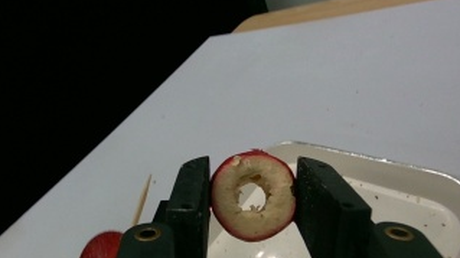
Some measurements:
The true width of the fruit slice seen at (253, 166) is 2 cm.
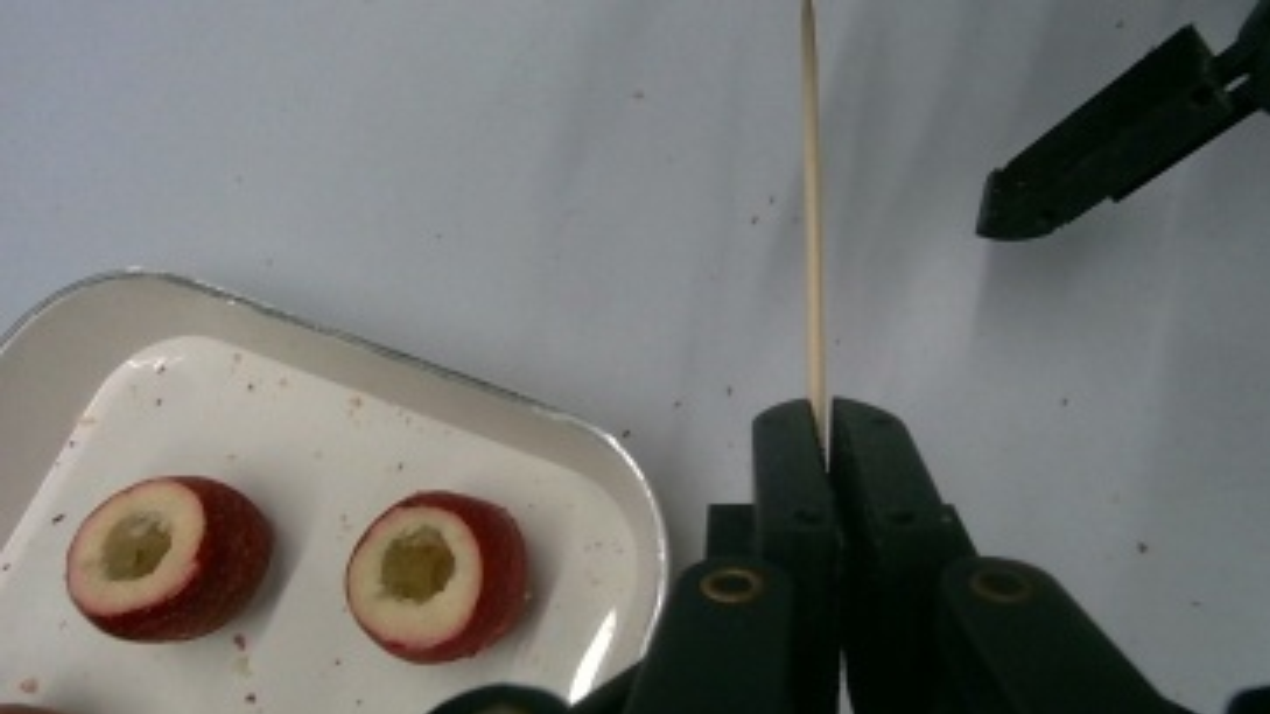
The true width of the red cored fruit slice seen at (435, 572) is 3 cm.
